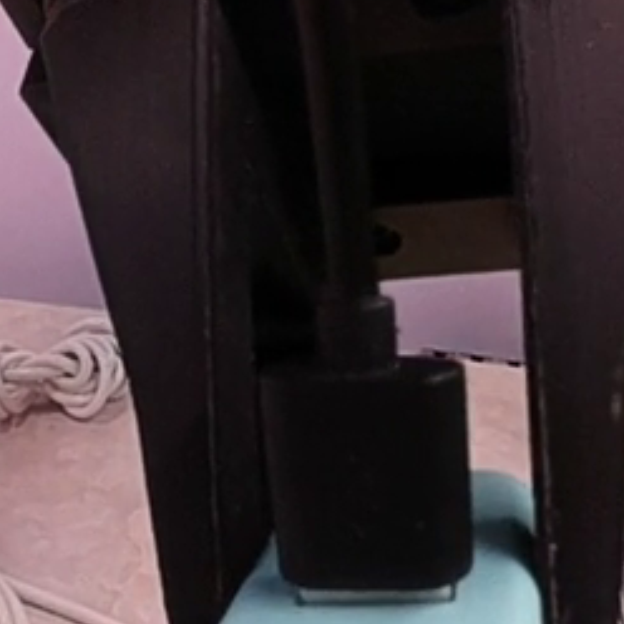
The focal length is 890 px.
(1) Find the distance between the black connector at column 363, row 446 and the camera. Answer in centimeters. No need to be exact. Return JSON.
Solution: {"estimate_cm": 6}
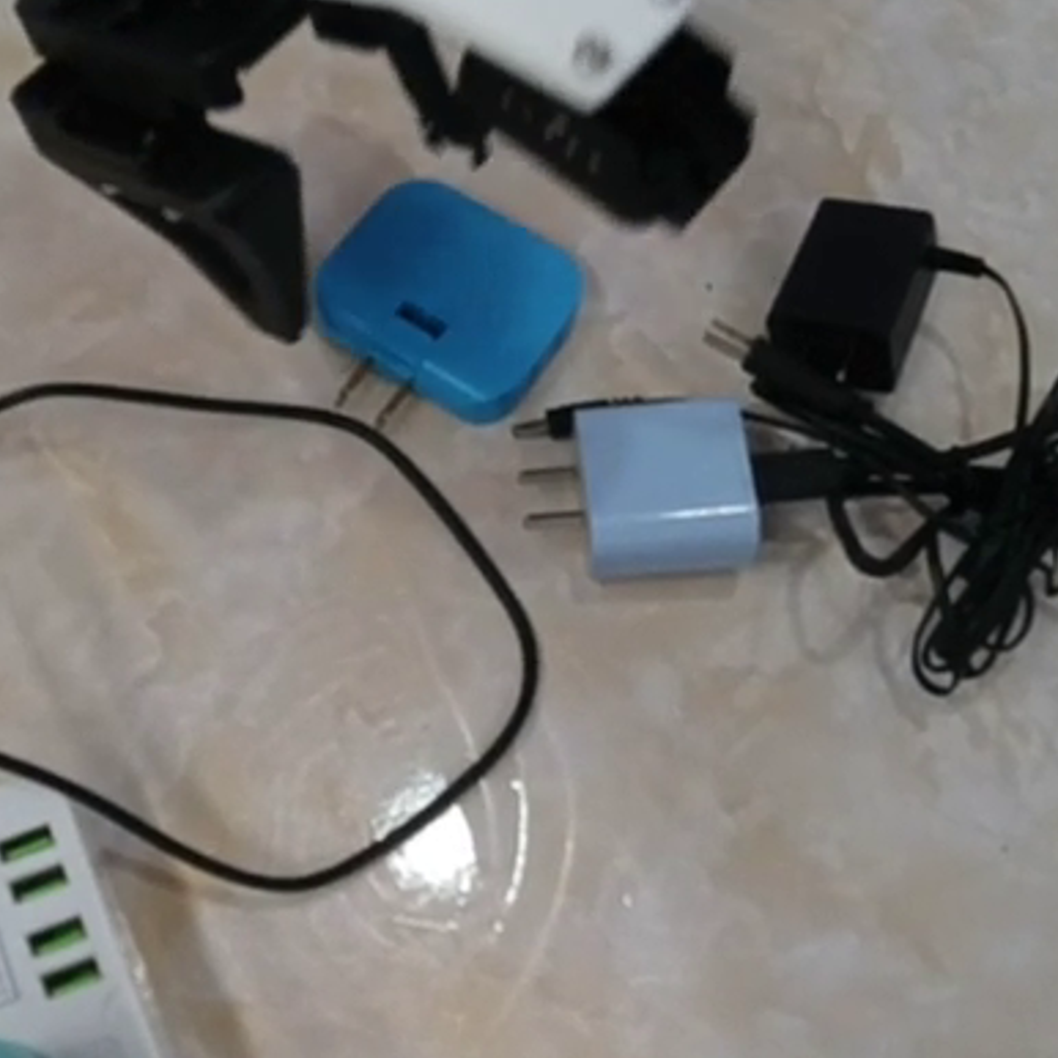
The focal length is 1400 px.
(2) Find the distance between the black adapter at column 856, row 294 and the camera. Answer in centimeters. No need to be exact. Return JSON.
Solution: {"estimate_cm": 37}
